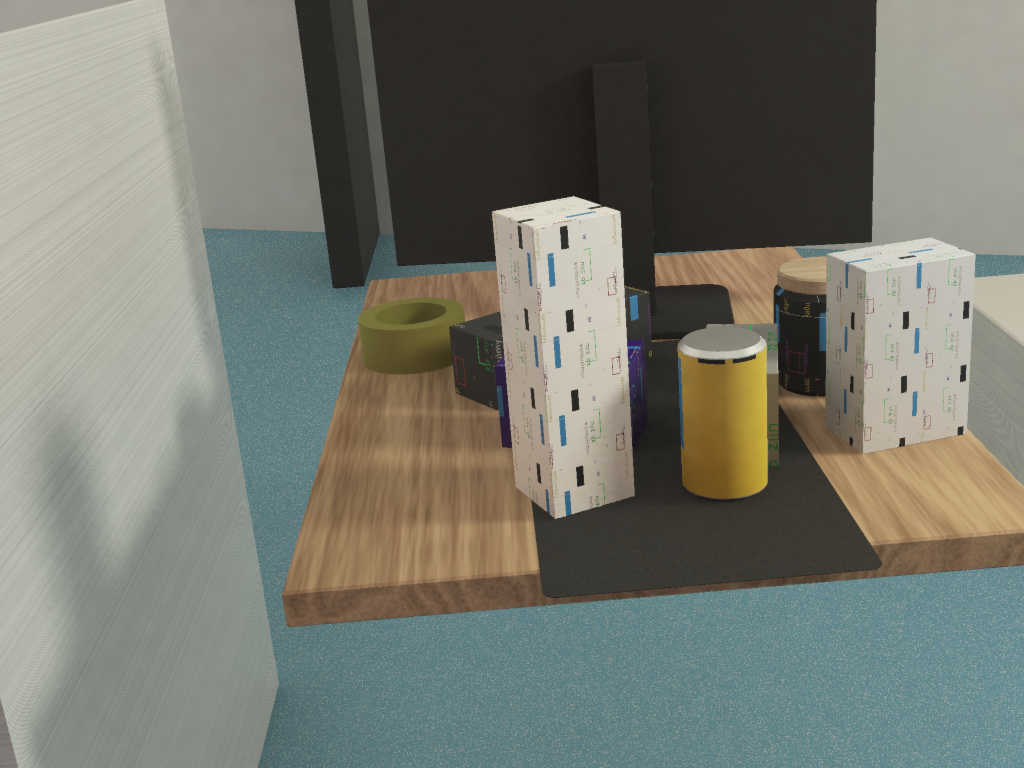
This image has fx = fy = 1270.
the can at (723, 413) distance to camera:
94.1 cm
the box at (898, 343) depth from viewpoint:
100.7 cm
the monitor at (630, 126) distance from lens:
131.8 cm
